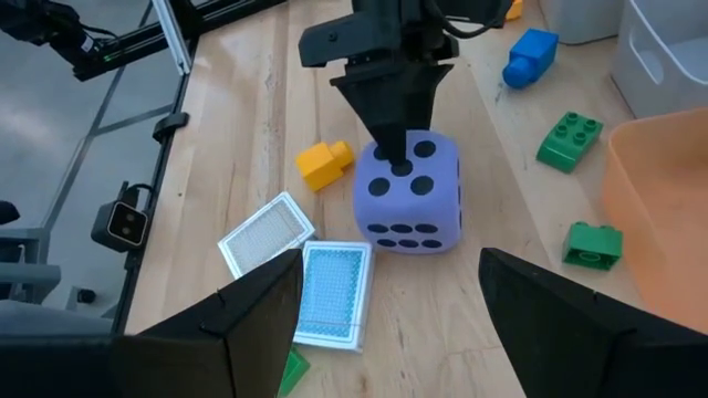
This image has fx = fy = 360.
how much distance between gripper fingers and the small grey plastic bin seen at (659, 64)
28.5 cm

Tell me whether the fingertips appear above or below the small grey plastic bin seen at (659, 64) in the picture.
below

